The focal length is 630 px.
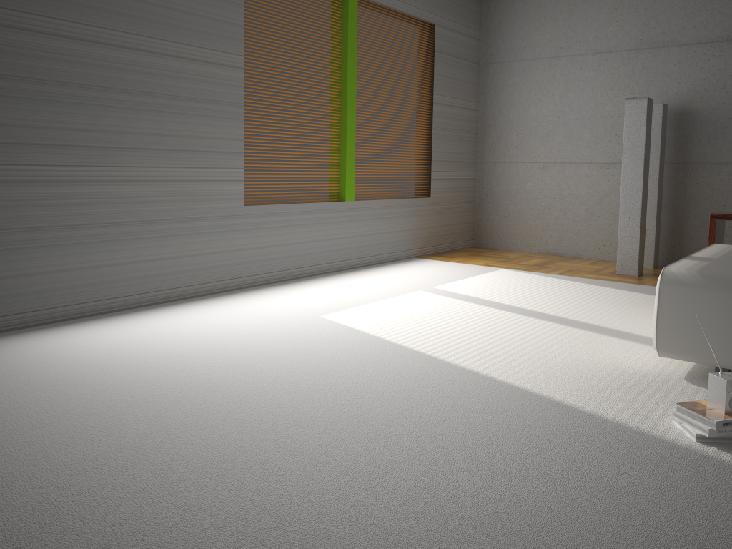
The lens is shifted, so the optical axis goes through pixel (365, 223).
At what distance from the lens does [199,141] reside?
15.2ft

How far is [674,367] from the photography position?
3204 mm

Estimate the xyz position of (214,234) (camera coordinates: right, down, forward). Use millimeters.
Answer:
(-1149, 83, 4802)

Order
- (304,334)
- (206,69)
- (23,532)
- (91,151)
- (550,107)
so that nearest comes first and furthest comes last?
(23,532), (304,334), (91,151), (206,69), (550,107)

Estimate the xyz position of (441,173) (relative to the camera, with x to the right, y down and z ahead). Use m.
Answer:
(0.88, -0.59, 7.37)

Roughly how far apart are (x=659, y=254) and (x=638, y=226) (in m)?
1.02

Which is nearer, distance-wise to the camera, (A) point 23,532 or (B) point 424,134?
(A) point 23,532

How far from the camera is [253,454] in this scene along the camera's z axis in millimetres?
2154

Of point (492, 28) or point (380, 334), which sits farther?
point (492, 28)

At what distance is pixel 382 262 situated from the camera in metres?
6.56

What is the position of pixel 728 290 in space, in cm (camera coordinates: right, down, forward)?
(165, 30, 288)

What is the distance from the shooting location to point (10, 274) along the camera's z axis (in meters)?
3.64

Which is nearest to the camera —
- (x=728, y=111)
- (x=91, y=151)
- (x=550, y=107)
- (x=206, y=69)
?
(x=91, y=151)

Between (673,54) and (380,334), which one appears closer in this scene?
(380,334)

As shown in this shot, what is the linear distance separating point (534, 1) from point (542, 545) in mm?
6931

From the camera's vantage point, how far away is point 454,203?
7674 mm

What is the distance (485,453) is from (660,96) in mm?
5661

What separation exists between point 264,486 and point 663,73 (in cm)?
630

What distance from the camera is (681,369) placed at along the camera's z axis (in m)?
3.18

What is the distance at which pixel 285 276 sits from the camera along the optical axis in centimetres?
544

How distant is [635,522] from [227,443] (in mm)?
1328

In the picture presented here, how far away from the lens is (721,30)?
20.7 feet

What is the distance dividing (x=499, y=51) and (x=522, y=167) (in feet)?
4.81
